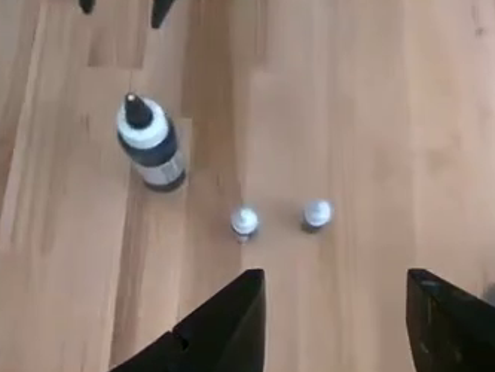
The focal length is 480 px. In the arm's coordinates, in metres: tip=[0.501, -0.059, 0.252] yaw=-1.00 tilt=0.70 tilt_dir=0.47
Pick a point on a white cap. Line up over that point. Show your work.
White cap: at (318, 212)
Where the gripper would land: (279, 345)
Error right in the image ≈ 0.023 m
Error up in the image ≈ 0.086 m
Image right, in the arm's axes = (cos(yaw), sin(yaw)) = (cos(-1.00), sin(-1.00)) = (0.540, -0.841)
Image up, in the arm's axes = (-sin(yaw), cos(yaw)) = (0.841, 0.540)
Move = error right * image right + error up * image up = 0.023 * (0.540, -0.841) + 0.086 * (0.841, 0.540) = (0.085, 0.027) m
Goal = tip + move = (0.501, -0.059) + (0.085, 0.027) = (0.586, -0.032) m
Length of the move = sqrt(0.085^2 + 0.027^2) = 0.089 m
Lined up before moving (within 0.02 m)? 0.089 >= 0.02, so no
